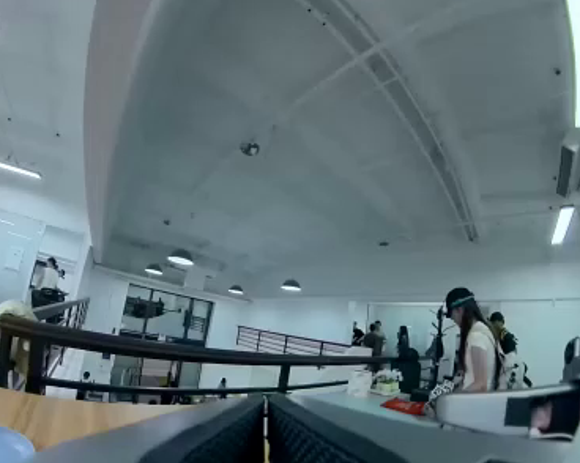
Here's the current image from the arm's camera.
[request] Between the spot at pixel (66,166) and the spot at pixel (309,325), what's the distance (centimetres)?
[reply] Roughly 676.7 cm.
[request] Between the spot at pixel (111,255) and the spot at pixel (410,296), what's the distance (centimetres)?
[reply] Roughly 754.7 cm.
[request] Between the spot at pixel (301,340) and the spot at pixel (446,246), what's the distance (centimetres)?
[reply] Roughly 422.0 cm.
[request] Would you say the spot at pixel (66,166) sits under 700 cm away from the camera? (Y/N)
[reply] Y.
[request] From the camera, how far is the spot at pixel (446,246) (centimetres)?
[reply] Roughly 458.0 cm.
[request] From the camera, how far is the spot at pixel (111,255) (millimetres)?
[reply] Roughly 5446 mm.
